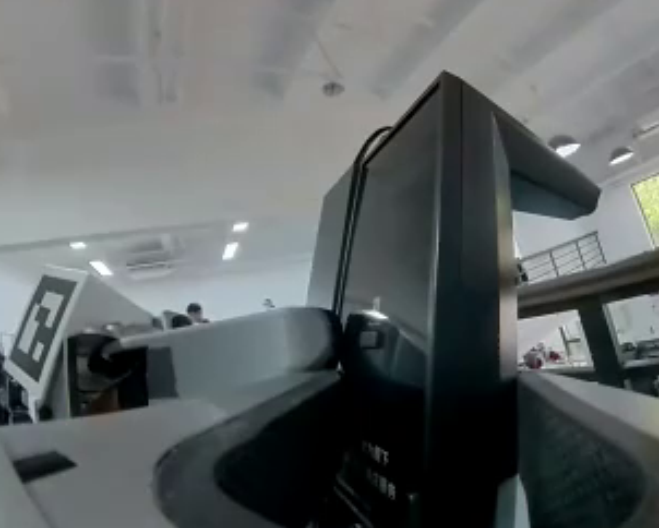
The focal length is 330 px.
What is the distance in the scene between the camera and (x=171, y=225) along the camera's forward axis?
10.579 feet

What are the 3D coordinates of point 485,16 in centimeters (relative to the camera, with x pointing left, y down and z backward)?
(-157.1, -272.7, -270.6)

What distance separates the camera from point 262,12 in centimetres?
249.8

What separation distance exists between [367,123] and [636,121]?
4992mm

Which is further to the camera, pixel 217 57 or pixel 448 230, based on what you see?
pixel 217 57

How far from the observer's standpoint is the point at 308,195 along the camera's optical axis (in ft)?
12.244

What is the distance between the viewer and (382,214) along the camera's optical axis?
0.111m

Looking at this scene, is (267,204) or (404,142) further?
(267,204)

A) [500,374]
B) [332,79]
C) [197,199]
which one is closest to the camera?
[500,374]

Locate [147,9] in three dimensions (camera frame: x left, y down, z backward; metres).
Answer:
(1.544, -1.844, -2.092)

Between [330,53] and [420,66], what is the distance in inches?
45.62

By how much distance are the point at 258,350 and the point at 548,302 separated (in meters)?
0.720

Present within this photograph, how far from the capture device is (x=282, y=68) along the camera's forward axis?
123.88 inches

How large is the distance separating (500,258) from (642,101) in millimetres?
6737

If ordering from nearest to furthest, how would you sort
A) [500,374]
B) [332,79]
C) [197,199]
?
1. [500,374]
2. [332,79]
3. [197,199]

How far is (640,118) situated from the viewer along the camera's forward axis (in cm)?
374.5

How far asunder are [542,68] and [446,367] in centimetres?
507.7

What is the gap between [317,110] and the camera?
3869 mm

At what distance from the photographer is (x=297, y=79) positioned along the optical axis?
3365mm

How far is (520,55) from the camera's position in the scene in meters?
3.281

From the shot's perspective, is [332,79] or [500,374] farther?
[332,79]

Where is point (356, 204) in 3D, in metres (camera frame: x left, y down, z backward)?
(-0.010, -0.023, -0.128)

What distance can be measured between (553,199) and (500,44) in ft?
14.598
